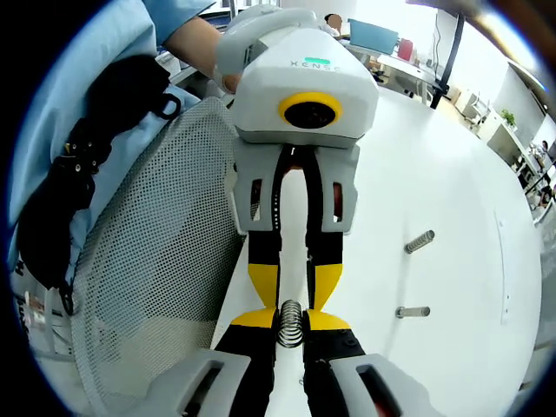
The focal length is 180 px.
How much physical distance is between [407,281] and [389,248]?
0.06 meters

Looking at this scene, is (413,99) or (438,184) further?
(413,99)

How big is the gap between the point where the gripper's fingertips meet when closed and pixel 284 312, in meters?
0.02

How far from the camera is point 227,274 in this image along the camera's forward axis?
263 millimetres

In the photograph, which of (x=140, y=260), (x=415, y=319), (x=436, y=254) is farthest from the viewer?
(x=436, y=254)

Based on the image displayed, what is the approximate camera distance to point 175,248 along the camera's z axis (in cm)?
19.6

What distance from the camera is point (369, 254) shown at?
0.23 m

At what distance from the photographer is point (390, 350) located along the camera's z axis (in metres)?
0.17

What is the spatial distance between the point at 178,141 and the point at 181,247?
0.422ft

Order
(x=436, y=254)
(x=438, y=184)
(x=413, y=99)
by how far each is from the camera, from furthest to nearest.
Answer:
(x=413, y=99), (x=438, y=184), (x=436, y=254)

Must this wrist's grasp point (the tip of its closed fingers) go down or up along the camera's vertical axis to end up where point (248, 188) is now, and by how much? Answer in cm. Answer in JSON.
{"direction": "up", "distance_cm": 8.3}

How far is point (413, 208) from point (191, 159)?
339 mm

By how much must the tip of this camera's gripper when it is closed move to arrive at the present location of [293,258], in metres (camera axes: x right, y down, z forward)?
(0.006, -0.015, 0.102)

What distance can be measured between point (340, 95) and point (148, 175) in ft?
0.65

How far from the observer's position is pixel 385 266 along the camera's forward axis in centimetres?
21.7

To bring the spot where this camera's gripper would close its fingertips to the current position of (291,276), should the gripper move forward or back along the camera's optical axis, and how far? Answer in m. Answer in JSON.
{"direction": "forward", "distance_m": 0.092}

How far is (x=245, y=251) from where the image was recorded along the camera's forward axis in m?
0.23

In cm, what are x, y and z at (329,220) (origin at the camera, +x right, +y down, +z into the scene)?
(2.9, -0.1, 11.8)

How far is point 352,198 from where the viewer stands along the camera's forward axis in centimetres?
11.8

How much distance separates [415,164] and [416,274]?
0.753 ft

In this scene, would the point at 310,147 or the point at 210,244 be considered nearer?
the point at 310,147

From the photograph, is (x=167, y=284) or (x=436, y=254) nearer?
(x=167, y=284)

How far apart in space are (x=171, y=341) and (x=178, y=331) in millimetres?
19

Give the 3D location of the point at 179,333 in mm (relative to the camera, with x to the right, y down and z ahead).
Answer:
(-141, 149, 182)

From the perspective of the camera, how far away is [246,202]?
0.12 meters

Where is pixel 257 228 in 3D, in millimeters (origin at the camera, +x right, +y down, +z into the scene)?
(-18, 5, 118)

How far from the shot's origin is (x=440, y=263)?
21.1 centimetres
